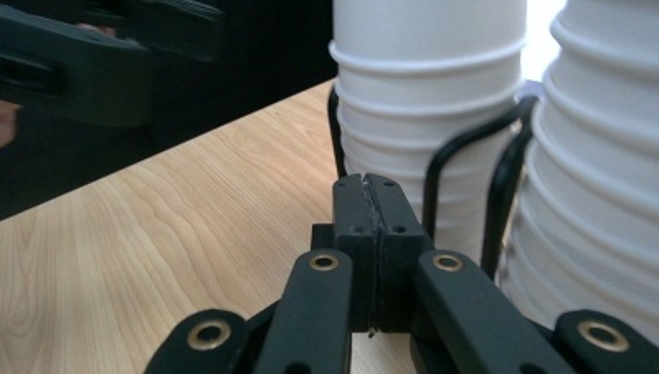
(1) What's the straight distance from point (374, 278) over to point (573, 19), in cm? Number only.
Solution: 7.7
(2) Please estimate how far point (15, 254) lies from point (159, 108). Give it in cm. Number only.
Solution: 88.5
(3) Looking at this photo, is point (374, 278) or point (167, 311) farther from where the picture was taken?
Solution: point (167, 311)
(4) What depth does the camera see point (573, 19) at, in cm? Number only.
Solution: 8.4
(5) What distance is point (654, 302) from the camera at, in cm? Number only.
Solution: 8.5
